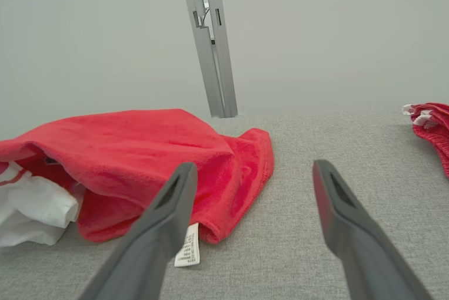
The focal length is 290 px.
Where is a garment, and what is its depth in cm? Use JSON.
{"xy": [101, 158], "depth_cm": 21.3}
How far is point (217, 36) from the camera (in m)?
0.689
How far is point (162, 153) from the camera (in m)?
0.247
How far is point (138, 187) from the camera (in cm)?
21.9
